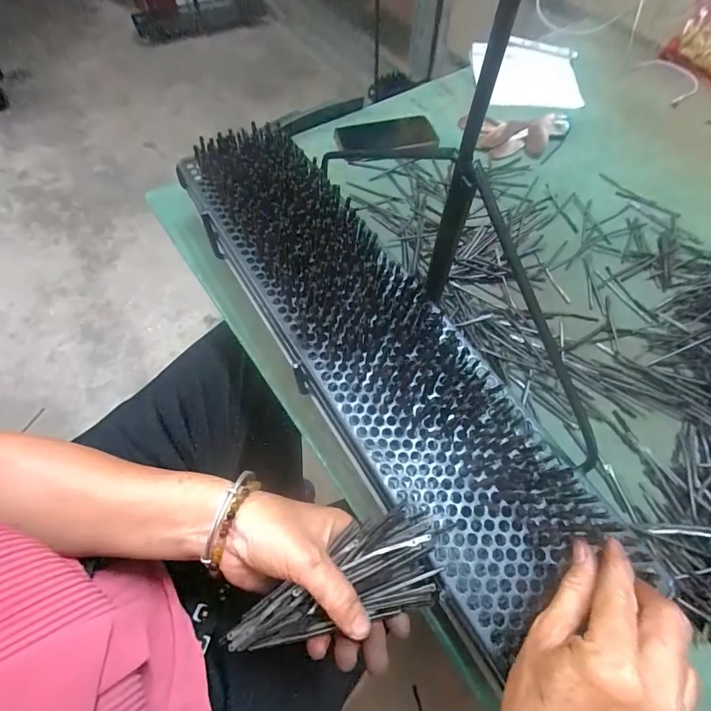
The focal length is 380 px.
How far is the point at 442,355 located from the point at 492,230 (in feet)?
0.952

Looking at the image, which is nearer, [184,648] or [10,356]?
[184,648]

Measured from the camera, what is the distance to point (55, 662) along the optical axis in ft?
0.646

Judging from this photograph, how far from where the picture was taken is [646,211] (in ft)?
1.895

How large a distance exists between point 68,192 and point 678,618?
2.007 m

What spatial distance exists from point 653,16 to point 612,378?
0.914m

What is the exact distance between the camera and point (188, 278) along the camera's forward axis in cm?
124.1

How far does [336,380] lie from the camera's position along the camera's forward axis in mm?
341

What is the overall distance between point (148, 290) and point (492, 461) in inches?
49.01

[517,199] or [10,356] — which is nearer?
[517,199]

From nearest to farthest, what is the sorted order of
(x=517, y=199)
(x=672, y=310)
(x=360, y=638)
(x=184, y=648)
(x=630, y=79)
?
1. (x=360, y=638)
2. (x=184, y=648)
3. (x=672, y=310)
4. (x=517, y=199)
5. (x=630, y=79)

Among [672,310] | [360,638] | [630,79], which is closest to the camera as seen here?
[360,638]

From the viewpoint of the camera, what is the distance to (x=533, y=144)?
0.629 meters

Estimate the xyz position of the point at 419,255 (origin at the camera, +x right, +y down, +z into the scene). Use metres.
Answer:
(0.088, -0.136, 0.518)

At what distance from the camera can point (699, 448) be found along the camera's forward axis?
405 millimetres

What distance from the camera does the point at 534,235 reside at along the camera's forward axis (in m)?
0.546

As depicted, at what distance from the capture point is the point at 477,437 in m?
0.319

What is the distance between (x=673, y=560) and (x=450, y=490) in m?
0.241

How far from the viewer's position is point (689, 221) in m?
0.571

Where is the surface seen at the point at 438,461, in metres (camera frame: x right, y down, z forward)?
(0.067, 0.085, 0.311)

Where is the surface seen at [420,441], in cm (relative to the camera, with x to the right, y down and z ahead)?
(5.5, 7.0, 31.7)

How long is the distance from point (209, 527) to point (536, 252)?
1.685ft

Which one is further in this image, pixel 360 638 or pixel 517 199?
pixel 517 199
